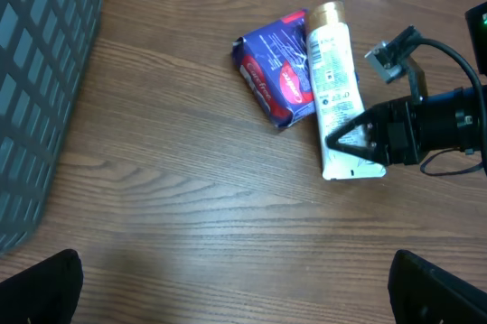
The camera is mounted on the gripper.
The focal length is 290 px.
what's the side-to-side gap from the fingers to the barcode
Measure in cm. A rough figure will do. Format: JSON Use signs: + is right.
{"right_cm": 10}
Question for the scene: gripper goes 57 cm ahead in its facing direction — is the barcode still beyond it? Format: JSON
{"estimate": false}
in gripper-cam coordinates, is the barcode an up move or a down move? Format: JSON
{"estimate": "up"}
